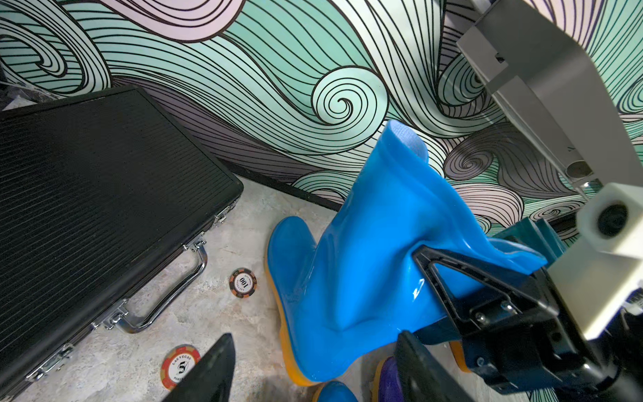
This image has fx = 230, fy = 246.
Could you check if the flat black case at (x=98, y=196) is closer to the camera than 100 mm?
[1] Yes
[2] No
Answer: [2] No
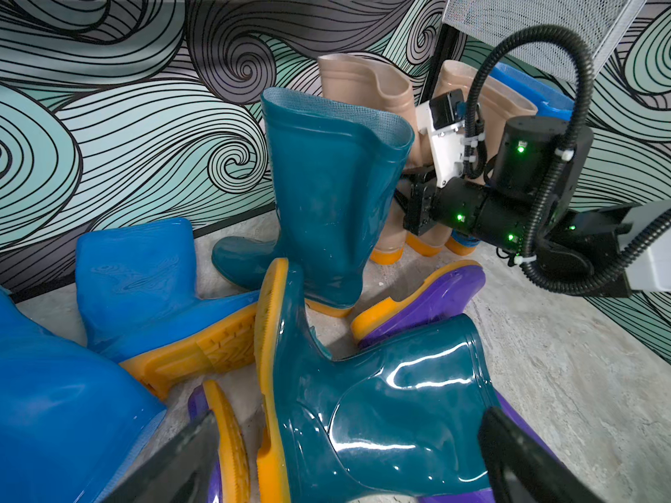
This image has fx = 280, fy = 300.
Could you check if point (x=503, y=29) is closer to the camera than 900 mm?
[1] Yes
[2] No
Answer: [1] Yes
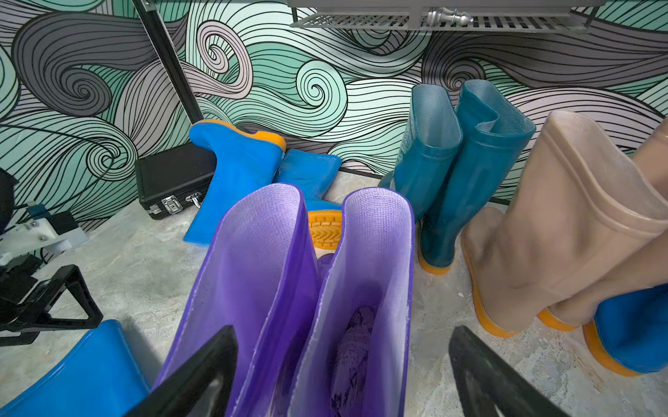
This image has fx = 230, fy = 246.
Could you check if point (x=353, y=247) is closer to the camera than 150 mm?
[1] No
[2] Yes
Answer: [1] No
